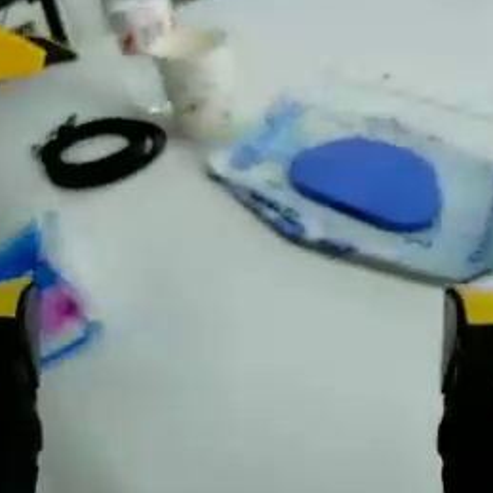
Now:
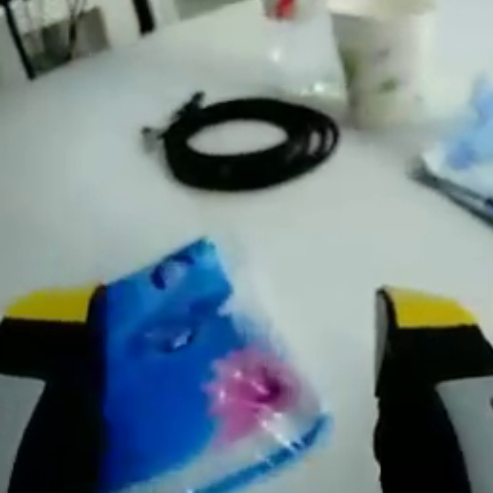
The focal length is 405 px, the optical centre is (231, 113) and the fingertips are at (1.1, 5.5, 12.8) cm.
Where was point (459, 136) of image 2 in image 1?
[246, 142]
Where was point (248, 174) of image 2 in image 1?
[95, 175]
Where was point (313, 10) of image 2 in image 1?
[147, 47]
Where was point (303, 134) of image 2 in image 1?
[141, 143]
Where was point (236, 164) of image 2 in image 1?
[88, 169]
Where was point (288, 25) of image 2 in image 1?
[132, 59]
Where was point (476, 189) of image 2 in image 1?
[245, 185]
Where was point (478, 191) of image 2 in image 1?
[246, 186]
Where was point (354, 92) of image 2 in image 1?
[175, 111]
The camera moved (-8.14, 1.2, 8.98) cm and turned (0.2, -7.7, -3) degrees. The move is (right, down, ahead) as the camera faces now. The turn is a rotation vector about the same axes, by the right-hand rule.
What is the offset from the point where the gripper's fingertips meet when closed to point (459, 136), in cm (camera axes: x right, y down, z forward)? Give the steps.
In image 1: (246, 142)
Lens distortion: too large to triangulate
Depth ≈ 20.8 cm
Right of the camera ≈ 13.2 cm
Down from the camera ≈ 1.3 cm
Offset = (right, down, depth) − fingertips = (13.2, 1.3, 20.8) − (1.1, 5.5, 12.8) = (12.1, -4.2, 8.0) cm
Would closing now pinch that exact spot? no
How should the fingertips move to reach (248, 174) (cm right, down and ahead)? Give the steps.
In image 1: (95, 175)
Lens distortion: too large to triangulate
Depth ≈ 22.5 cm
Right of the camera = (x − centre x) × depth ÷ focal length = (248 − 231) × 22.5 ÷ 405 = 0.9 cm
Down from the camera = (y − centre y) × depth ÷ focal length = (174 − 113) × 22.5 ÷ 405 = 3.4 cm
Offset = (right, down, depth) − fingertips = (0.9, 3.4, 22.5) − (1.1, 5.5, 12.8) = (-0.2, -2.1, 9.7) cm
Would closing now pinch that exact spot? no
